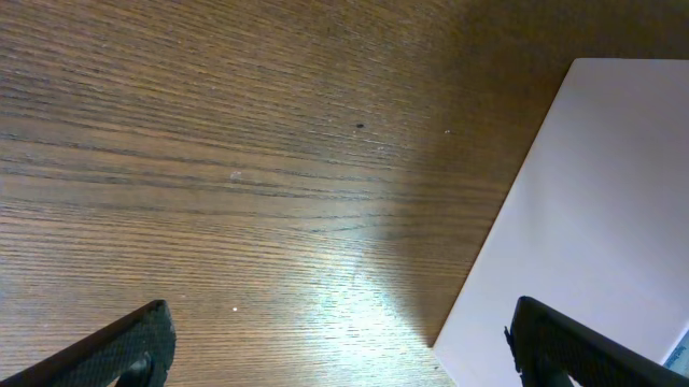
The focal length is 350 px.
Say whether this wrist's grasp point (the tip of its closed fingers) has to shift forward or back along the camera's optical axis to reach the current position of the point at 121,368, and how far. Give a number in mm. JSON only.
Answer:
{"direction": "back", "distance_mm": 22}

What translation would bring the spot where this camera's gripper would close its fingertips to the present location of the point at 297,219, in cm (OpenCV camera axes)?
(-2.1, -2.2, 6.4)

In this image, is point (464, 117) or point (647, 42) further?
point (647, 42)

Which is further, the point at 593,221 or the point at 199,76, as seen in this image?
the point at 593,221

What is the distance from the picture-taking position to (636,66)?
0.498 ft

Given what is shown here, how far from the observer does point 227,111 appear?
133 millimetres

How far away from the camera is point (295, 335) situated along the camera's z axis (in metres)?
0.18

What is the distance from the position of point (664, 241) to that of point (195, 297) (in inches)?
7.51

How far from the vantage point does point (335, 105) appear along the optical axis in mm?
146

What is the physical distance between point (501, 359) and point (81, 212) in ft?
0.66

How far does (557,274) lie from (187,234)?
0.17m

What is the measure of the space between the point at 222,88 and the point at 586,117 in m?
0.17

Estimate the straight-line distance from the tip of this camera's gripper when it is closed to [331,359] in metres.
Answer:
0.12

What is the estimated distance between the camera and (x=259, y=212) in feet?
0.50

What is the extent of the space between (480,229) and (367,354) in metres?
0.10

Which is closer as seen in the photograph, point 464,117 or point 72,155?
point 72,155

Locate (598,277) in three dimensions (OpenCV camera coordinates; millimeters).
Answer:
(107, 35, 147)

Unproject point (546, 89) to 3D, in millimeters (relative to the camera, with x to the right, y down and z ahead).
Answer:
(105, -55, 182)

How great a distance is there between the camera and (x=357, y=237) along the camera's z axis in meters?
0.17

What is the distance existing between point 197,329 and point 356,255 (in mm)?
83

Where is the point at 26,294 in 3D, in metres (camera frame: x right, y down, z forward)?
(-0.121, 0.038, 0.131)

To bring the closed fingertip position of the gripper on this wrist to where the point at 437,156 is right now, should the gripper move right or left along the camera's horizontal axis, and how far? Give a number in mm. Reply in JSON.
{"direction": "right", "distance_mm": 46}

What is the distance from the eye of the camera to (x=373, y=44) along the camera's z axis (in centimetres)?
14.2

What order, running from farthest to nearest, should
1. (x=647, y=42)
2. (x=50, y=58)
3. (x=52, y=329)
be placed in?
(x=647, y=42) → (x=52, y=329) → (x=50, y=58)

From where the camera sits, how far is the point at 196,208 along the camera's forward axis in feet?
0.46

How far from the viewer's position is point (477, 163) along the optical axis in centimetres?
18.4

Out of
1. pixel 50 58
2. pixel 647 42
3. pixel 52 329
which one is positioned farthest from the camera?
pixel 647 42
